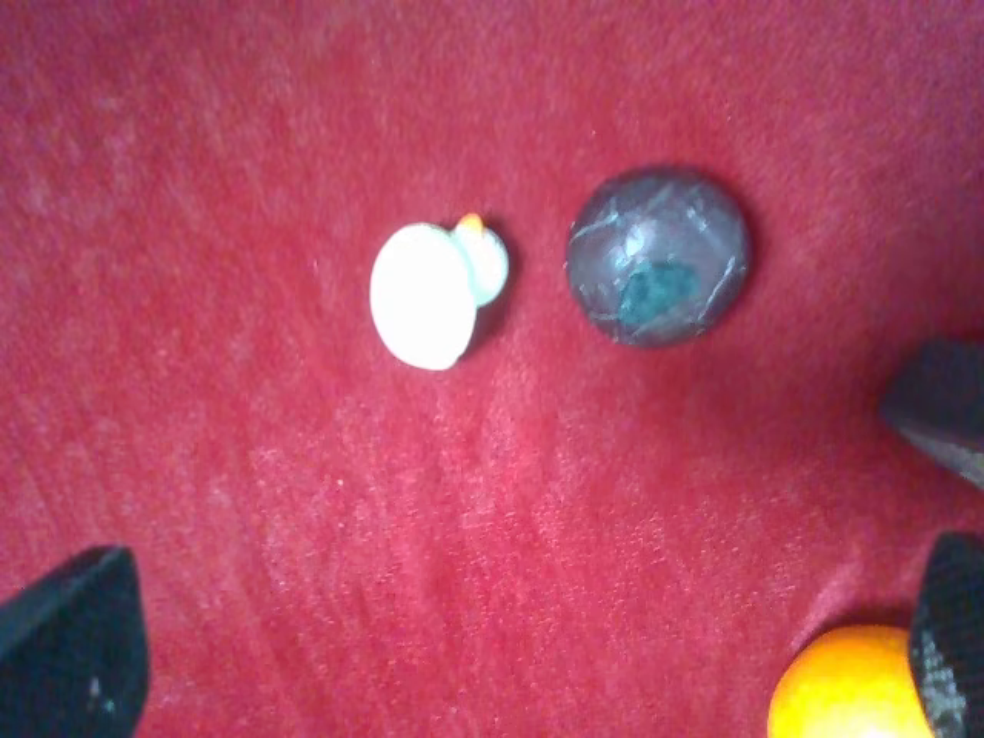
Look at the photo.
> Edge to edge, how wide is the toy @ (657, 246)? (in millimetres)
56 millimeters
